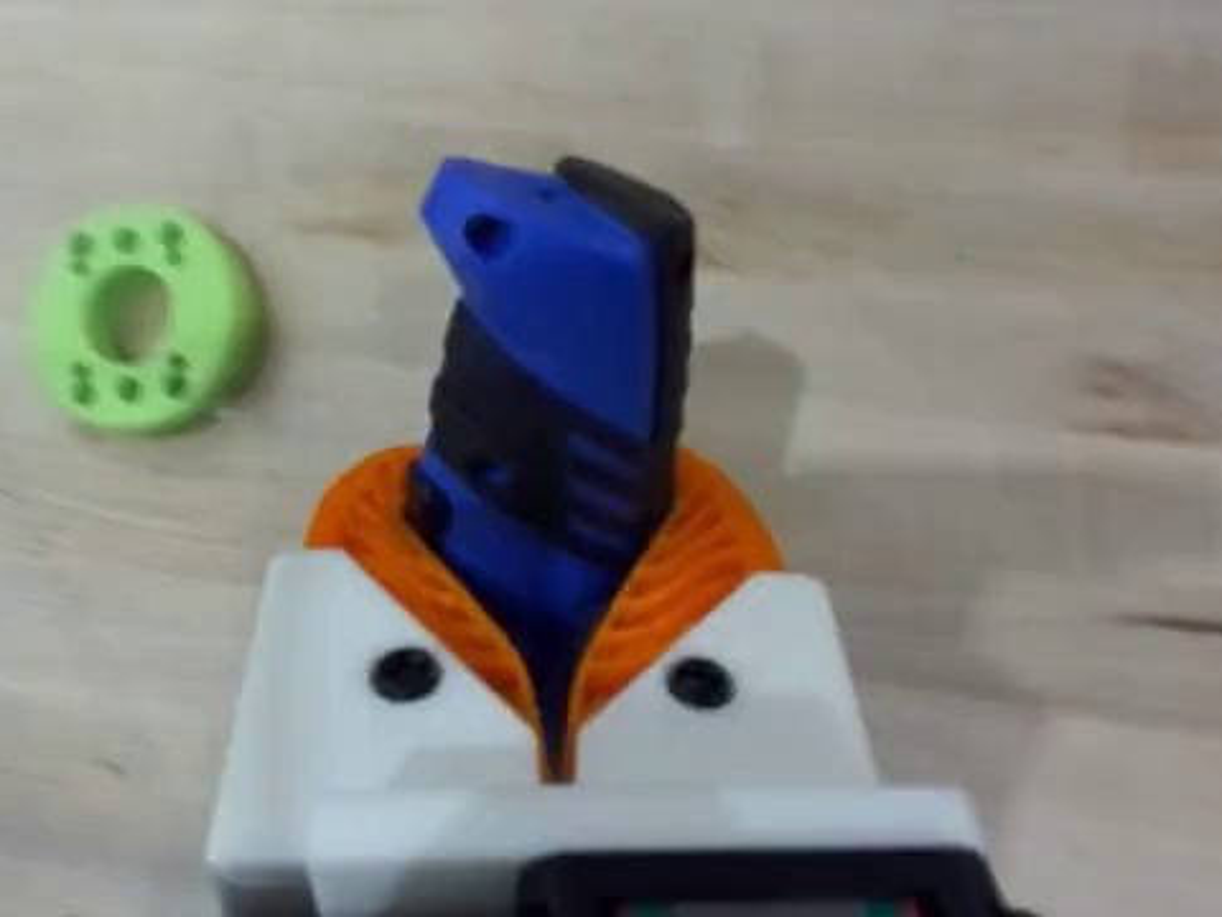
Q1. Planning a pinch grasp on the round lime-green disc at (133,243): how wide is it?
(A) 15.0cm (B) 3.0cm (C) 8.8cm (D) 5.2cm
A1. (C) 8.8cm

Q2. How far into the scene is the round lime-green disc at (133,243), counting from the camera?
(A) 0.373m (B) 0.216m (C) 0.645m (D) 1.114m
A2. (A) 0.373m

